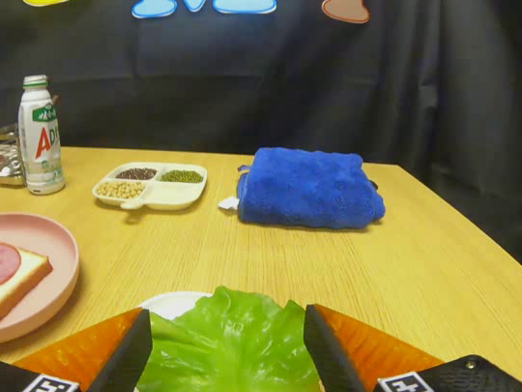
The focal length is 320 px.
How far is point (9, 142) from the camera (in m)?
0.444
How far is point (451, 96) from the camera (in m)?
0.645
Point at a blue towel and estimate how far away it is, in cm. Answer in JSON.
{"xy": [303, 188], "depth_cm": 39.9}
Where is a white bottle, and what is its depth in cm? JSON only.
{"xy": [36, 118], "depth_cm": 40.8}
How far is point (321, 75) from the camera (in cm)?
76.8
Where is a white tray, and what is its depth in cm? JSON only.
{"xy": [165, 196], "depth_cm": 45.0}
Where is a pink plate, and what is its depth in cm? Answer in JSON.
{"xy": [27, 231], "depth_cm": 31.5}
